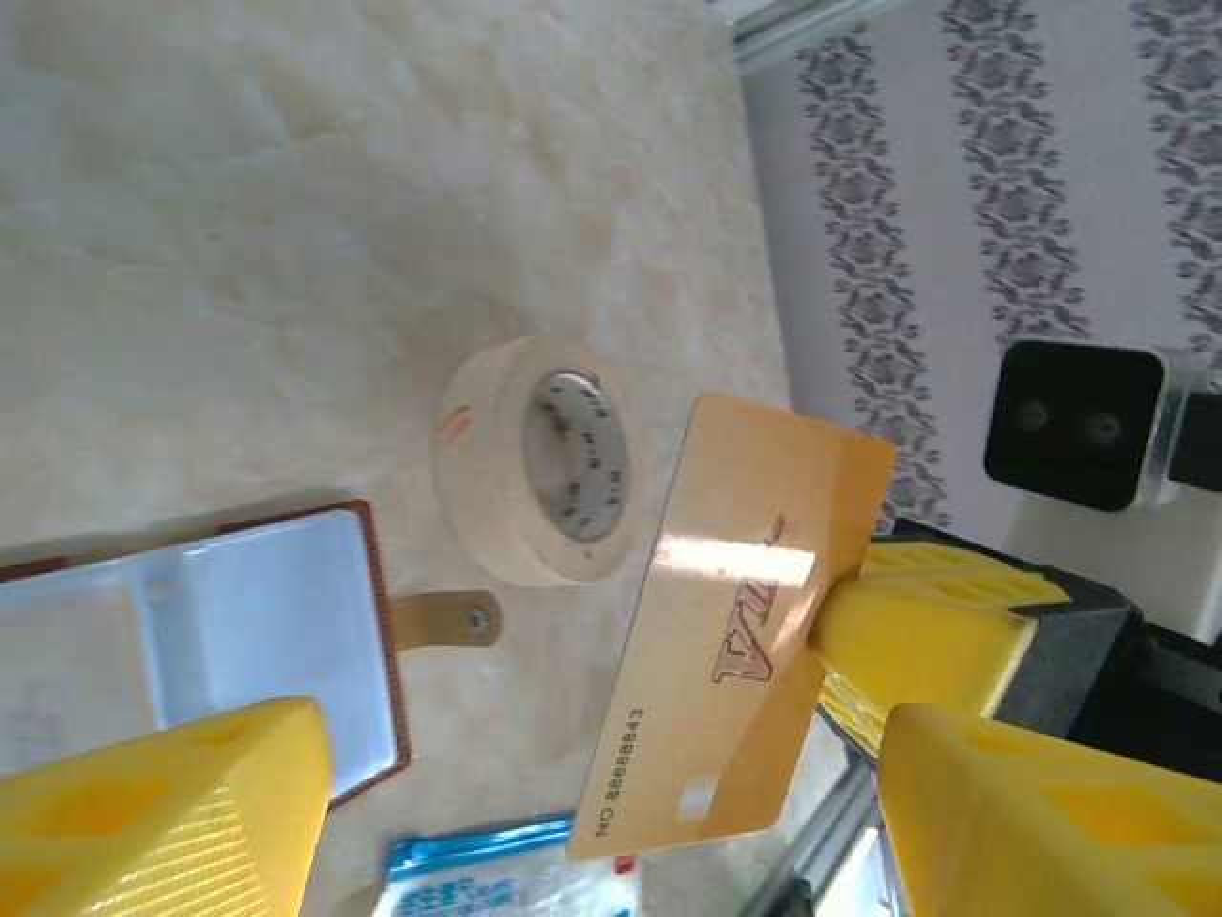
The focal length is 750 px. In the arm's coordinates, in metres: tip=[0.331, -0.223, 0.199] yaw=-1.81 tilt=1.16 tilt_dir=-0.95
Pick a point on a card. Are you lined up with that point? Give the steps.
Card: at (778, 491)
Where the gripper would land if lowered vertically: (30, 717)
Error right in the image ≈ 0.041 m
Error up in the image ≈ 0.041 m
Image right, in the arm's axes = (cos(yaw), sin(yaw)) = (cos(-1.81), sin(-1.81)) = (-0.237, -0.972)
Image up, in the arm's axes = (-sin(yaw), cos(yaw)) = (0.972, -0.237)
Move = error right × image right + error up × image up = 0.041 × (-0.237, -0.972) + 0.041 × (0.972, -0.237) = (0.030, -0.050) m
Goal = tip + move = (0.331, -0.223) + (0.030, -0.050) = (0.361, -0.273) m
Length of the move = √(0.030² + (-0.050)²) = 0.058 m
Lined up (within 0.02 m)? 0.058 ≥ 0.02, so no
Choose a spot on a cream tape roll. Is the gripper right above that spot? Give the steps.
Cream tape roll: at (569, 444)
Where the gripper would land if lowered vertically: (30, 717)
Error right in the image ≈ 0.219 m
Error up in the image ≈ 0.138 m
Image right, in the arm's axes = (cos(yaw), sin(yaw)) = (cos(-1.81), sin(-1.81)) = (-0.237, -0.972)
Image up, in the arm's axes = (-sin(yaw), cos(yaw)) = (0.972, -0.237)
Move = error right × image right + error up × image up = 0.219 × (-0.237, -0.972) + 0.138 × (0.972, -0.237) = (0.082, -0.246) m
Goal = tip + move = (0.331, -0.223) + (0.082, -0.246) = (0.413, -0.469) m
Length of the move = √(0.082² + (-0.246)²) = 0.259 m
Lined up (within 0.02 m)? 0.259 ≥ 0.02, so no
